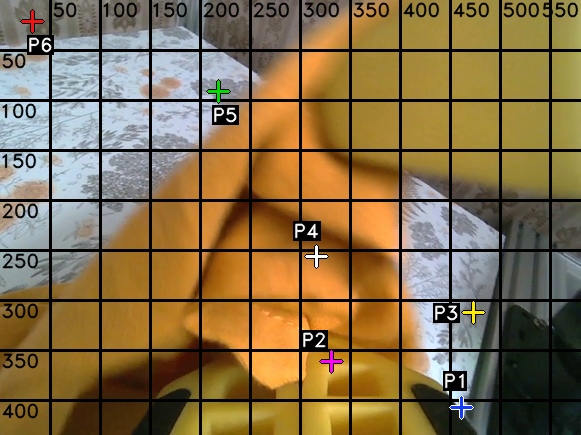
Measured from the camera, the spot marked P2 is 73 mm away.
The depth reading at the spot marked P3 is 410 mm.
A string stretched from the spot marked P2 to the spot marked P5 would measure 561 mm.
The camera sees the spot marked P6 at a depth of 509 mm.
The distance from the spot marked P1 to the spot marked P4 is 338 mm.
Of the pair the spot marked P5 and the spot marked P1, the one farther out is the spot marked P5.
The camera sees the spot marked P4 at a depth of 68 mm.
